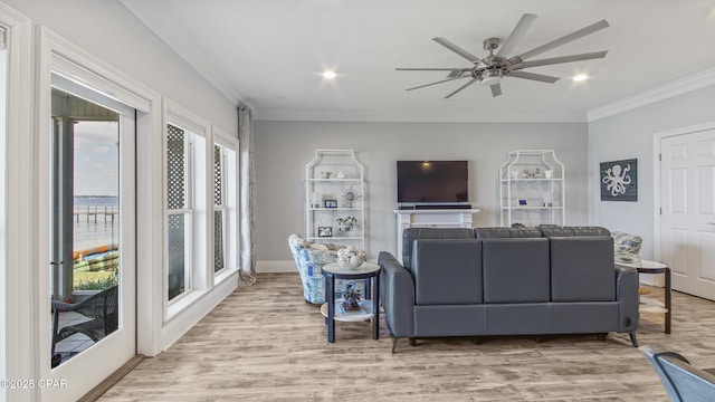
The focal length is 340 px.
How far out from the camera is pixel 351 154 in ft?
19.6

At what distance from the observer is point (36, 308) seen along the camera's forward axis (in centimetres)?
169

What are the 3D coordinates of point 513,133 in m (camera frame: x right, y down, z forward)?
(2.85, -1.24, 6.23)

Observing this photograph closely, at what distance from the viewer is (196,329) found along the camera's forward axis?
3377mm

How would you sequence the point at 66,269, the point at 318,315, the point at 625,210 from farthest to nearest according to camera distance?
the point at 625,210, the point at 318,315, the point at 66,269

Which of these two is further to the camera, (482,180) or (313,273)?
(482,180)

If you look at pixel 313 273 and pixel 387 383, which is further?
pixel 313 273

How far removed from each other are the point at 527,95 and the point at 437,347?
4000mm

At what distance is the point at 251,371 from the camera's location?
8.41 ft

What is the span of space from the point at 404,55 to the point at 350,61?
23.6 inches

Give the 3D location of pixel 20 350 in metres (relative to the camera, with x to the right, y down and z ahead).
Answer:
(-1.61, 0.71, 1.62)

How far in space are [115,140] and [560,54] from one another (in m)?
4.18

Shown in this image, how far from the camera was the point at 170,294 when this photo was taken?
351cm

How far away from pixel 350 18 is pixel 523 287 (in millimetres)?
2669

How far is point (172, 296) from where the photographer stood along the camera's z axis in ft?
11.6

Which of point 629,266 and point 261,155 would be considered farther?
point 261,155

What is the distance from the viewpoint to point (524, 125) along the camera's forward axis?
6.25m

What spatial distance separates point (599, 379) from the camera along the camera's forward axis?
2.42 m

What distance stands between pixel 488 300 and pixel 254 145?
14.8 feet

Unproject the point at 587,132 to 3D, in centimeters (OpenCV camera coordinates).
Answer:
(423, -127, 627)

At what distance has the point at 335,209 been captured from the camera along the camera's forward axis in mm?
5773

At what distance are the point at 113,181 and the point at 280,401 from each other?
1.99 metres

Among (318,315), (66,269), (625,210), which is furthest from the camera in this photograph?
(625,210)
